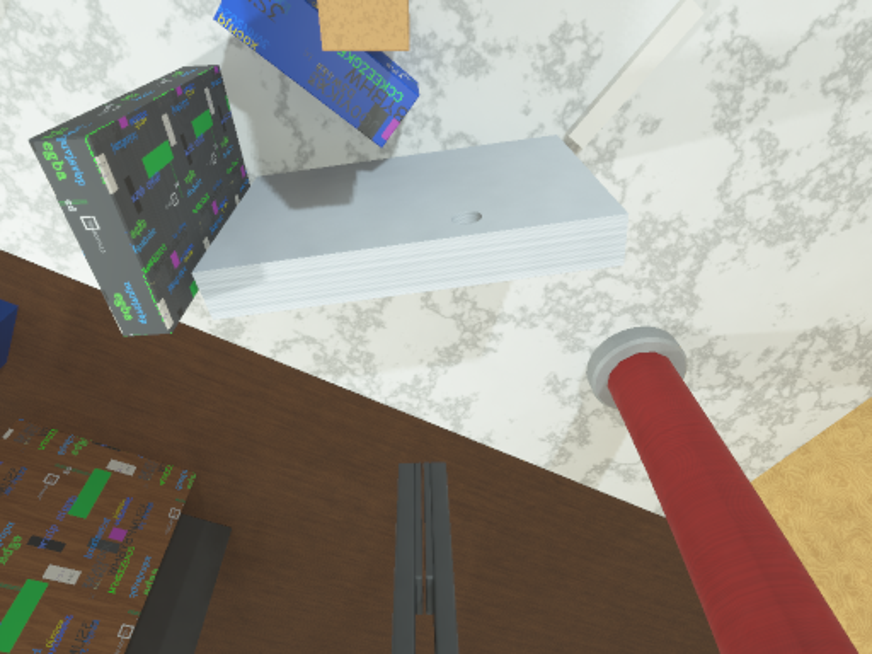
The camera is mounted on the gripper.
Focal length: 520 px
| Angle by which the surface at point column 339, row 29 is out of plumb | 90° |
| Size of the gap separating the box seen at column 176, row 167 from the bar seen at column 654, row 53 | 23.1 cm |
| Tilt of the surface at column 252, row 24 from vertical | 90° |
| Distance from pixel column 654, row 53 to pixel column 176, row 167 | 30.0 cm |
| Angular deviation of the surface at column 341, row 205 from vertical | 0° |
